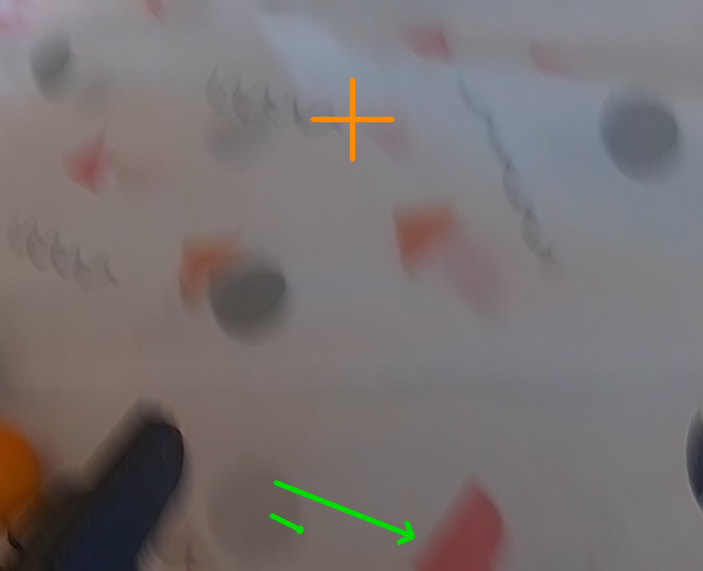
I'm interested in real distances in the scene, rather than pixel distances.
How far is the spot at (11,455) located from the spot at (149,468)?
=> 116 mm
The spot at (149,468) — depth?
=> 98 mm
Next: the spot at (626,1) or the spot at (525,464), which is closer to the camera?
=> the spot at (525,464)
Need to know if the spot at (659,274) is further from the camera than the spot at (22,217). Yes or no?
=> no
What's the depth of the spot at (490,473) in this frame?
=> 181 mm
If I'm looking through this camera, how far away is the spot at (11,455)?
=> 178 mm
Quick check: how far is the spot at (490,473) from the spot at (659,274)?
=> 93 mm
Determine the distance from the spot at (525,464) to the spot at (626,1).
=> 220 mm
